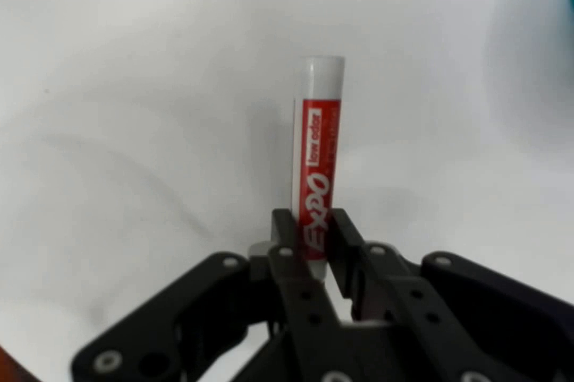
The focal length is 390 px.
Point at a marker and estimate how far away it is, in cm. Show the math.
Pixel: (320, 138)
Opposite edges: (293, 166), (334, 169)
Span in the image = sqrt((334 - 293)^2 + (169 - 166)^2) = 41 px
Real span: about 1.6 cm
Distance = focal length * real span / span in the image = 390 * 1.6 / 41 = 15.2 cm
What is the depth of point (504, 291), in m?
0.105
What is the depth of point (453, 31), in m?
0.217
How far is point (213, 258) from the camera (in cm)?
12.1
